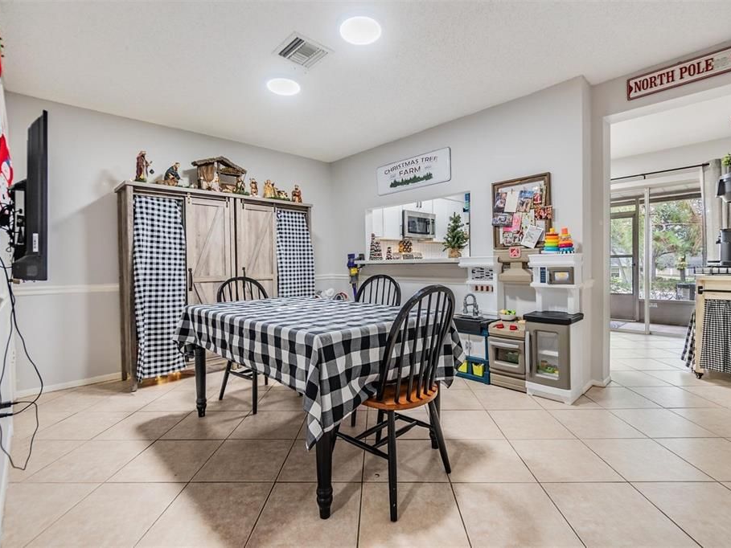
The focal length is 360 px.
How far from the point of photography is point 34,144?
180 centimetres

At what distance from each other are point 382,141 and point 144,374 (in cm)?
361

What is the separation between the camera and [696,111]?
3726 mm

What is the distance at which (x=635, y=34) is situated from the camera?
95.6 inches

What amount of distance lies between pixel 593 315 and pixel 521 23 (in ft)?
7.87

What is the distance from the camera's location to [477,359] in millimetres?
3407

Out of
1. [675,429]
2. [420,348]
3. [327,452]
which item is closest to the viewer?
[327,452]

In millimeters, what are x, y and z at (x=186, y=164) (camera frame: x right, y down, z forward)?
(-1981, -1215, 4089)

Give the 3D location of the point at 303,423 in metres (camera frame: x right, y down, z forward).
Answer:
(-0.43, 1.03, 2.54)

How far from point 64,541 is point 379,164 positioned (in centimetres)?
436

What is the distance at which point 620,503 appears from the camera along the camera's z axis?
5.29 ft

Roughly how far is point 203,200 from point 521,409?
3536mm

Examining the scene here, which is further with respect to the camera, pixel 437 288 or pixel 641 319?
pixel 641 319

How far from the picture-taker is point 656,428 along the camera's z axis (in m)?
2.33

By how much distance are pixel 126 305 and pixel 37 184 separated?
2.00 m

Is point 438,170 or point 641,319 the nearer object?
point 438,170

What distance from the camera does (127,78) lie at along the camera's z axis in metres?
2.95

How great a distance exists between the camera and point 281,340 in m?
1.65

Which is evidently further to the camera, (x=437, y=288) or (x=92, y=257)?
(x=92, y=257)

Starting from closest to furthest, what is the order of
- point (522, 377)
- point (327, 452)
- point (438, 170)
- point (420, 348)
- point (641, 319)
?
point (327, 452) → point (420, 348) → point (522, 377) → point (438, 170) → point (641, 319)

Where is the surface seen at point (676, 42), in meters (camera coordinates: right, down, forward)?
(2.19, -1.63, 2.51)

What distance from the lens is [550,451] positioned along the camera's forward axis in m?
2.09

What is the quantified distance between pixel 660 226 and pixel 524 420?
5003 mm
